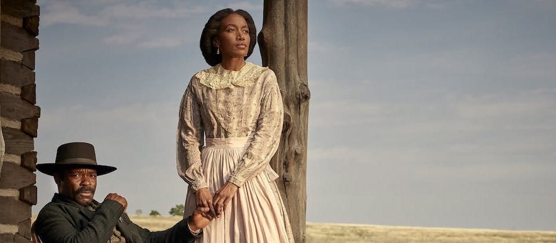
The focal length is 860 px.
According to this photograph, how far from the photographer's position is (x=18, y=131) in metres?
6.80

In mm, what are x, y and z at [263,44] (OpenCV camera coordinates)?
(-90, -485, 5402)

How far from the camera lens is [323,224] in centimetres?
2274

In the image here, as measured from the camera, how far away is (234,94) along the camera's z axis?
4622 mm

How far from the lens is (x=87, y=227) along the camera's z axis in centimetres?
411

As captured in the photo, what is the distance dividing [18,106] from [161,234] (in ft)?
9.30

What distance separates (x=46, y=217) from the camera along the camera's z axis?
4.14 m

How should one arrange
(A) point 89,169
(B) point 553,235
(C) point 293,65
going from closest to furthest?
(A) point 89,169, (C) point 293,65, (B) point 553,235

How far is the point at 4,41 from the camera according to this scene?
6725 mm

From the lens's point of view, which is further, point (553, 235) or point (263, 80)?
point (553, 235)

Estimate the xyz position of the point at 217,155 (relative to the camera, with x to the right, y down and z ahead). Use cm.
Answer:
(-32, 18, 460)

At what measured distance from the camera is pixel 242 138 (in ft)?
15.1

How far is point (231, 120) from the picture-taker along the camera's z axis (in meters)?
4.59

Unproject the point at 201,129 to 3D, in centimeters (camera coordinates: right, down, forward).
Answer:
(-42, 4, 474)

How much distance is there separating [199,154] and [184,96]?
1.21ft

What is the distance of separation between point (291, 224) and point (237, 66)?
1139 mm

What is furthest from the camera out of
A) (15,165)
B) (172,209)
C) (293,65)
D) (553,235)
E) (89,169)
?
(172,209)

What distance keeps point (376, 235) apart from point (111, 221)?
52.5 ft

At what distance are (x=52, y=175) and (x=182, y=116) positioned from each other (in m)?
0.78

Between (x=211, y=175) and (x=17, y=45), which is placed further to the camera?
(x=17, y=45)

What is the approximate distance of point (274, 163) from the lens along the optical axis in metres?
5.30

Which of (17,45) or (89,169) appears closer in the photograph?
(89,169)

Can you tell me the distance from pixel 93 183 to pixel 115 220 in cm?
24
